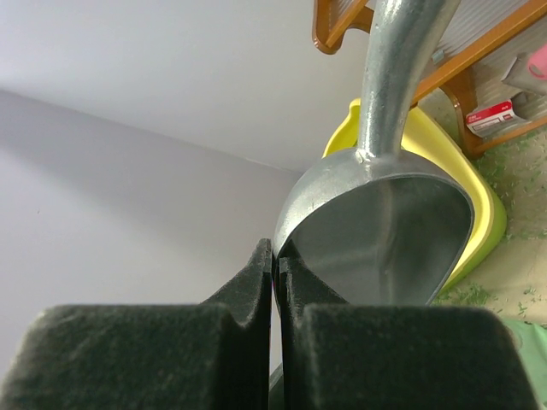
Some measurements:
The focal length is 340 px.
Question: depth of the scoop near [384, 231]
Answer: Looking through the camera, the scoop near [384, 231] is about 16.3 cm away.

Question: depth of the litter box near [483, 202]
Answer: Looking through the camera, the litter box near [483, 202] is about 41.3 cm away.

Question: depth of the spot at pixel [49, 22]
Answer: Looking through the camera, the spot at pixel [49, 22] is about 64.7 cm away.

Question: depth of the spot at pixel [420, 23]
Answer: Looking through the camera, the spot at pixel [420, 23] is about 7.4 cm away.

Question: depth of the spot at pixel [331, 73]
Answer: Looking through the camera, the spot at pixel [331, 73] is about 68.4 cm away.

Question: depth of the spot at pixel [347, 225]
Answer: Looking through the camera, the spot at pixel [347, 225] is about 15.8 cm away.

